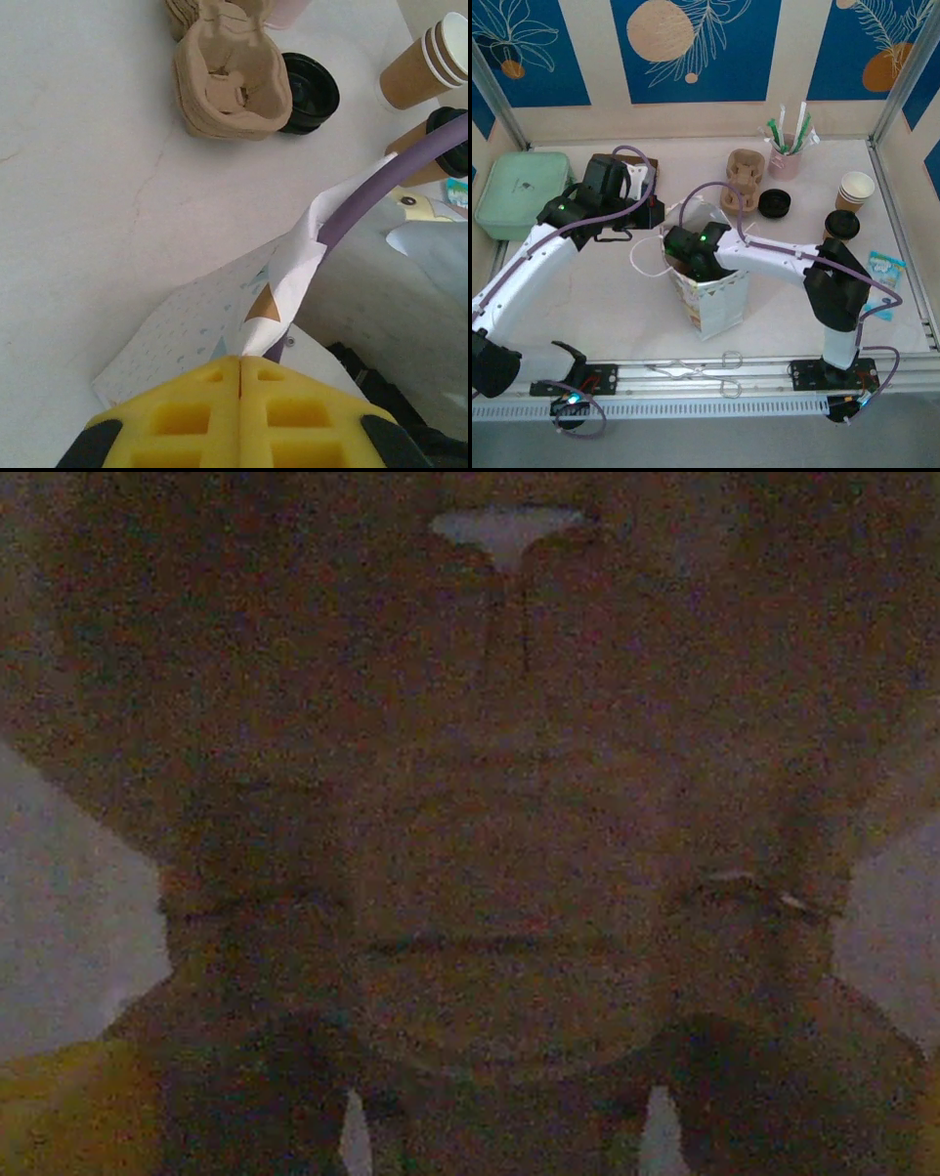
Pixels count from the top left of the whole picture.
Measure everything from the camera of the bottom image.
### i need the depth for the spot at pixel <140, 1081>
From the lens, the spot at pixel <140, 1081> is about 95 millimeters away.

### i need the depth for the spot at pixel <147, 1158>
From the lens, the spot at pixel <147, 1158> is about 98 millimeters away.

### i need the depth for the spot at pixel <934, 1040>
From the lens, the spot at pixel <934, 1040> is about 167 millimeters away.

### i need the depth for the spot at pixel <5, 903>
From the lens, the spot at pixel <5, 903> is about 161 millimeters away.

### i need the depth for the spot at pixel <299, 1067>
From the lens, the spot at pixel <299, 1067> is about 97 millimeters away.

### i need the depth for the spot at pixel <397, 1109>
From the lens, the spot at pixel <397, 1109> is about 97 millimeters away.

